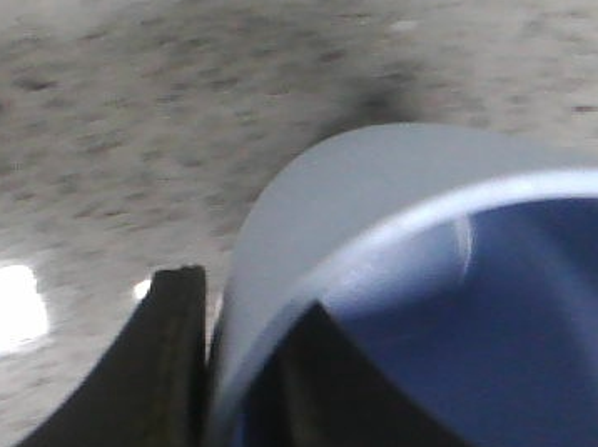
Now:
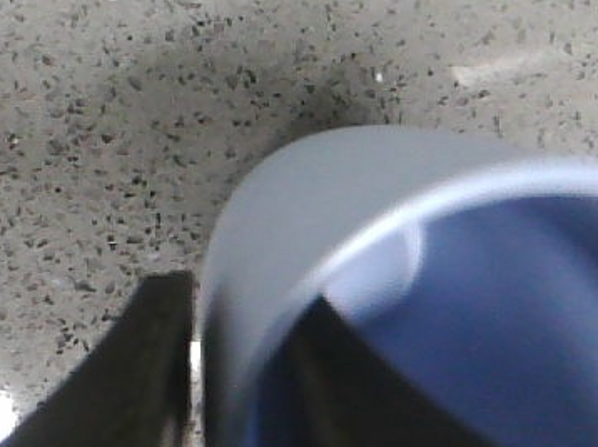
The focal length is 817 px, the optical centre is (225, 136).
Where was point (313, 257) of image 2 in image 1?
moved
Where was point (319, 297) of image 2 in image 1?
on the gripper
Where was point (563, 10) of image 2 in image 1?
out of view
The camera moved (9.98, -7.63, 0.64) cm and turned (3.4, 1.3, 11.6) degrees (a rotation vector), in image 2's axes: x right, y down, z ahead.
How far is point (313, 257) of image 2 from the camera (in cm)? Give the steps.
Same point in image 1: it moved, so can't triangulate
Depth ≈ 10.5 cm
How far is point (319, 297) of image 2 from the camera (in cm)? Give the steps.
Same point in image 1: it moves with the camera, so can't triangulate
Depth ≈ 10.9 cm
